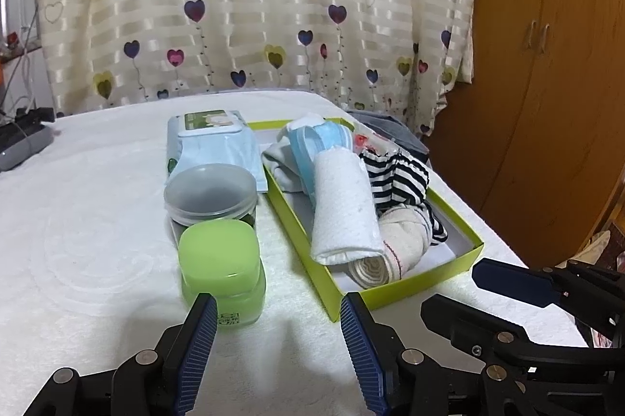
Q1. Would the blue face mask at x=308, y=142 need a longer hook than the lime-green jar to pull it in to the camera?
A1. Yes.

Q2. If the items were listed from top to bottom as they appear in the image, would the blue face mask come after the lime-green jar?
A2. No.

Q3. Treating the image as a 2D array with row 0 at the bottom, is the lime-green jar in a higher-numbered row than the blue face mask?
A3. No.

